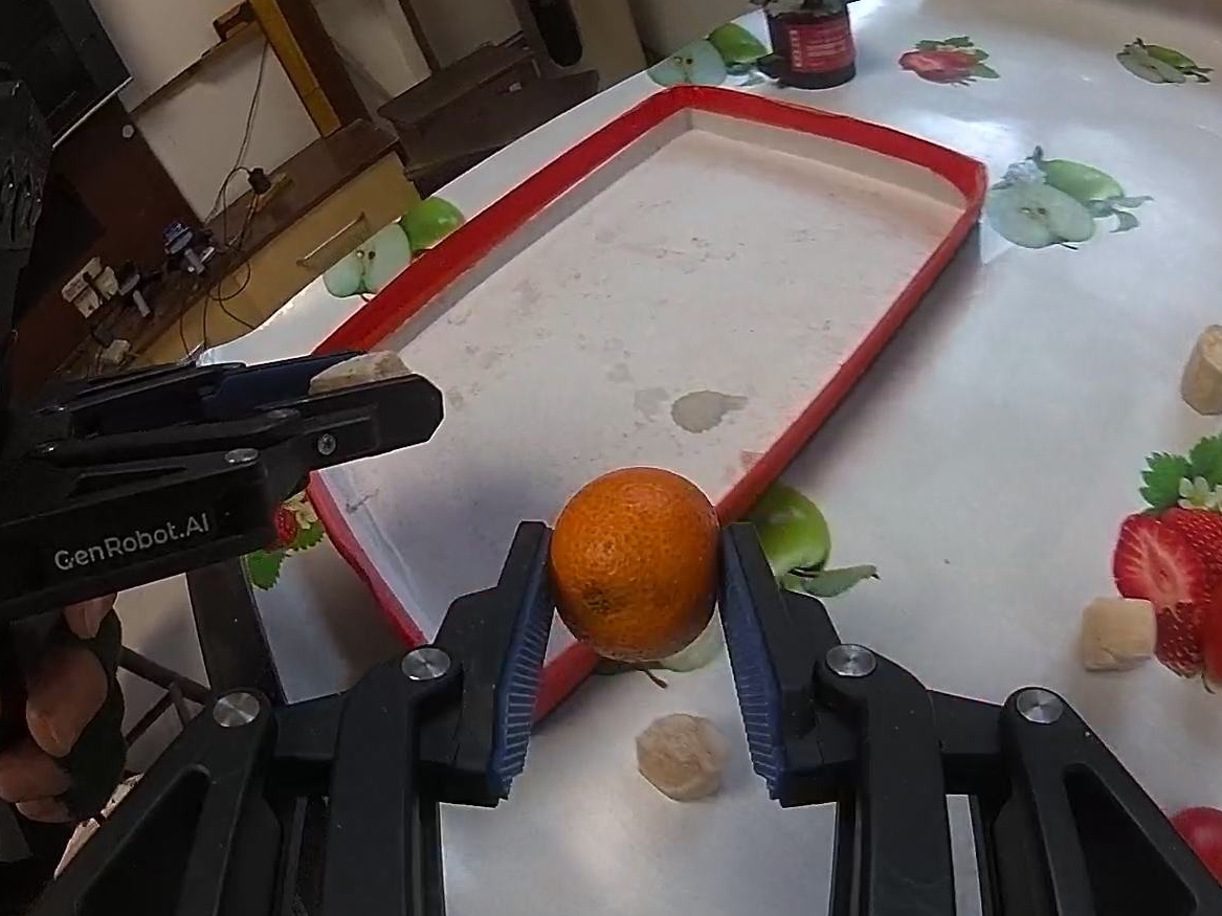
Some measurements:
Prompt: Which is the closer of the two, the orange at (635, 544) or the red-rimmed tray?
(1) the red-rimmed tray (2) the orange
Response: (2)

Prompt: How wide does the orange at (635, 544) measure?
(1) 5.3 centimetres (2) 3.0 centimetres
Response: (2)

